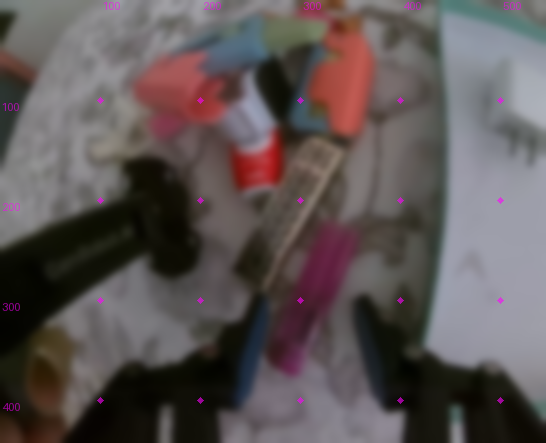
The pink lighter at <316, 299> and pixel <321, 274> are 0.013 m apart.
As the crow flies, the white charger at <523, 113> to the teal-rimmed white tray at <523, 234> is 0.063 m.
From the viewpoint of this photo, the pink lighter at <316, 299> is 0.123 m away.
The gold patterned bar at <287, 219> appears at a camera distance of 0.128 m.
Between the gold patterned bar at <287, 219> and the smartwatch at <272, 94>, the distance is 0.064 m.
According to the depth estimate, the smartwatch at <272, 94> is 0.127 m from the camera.
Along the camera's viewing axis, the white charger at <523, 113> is 0.079 m out.
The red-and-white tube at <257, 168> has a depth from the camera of 0.132 m.
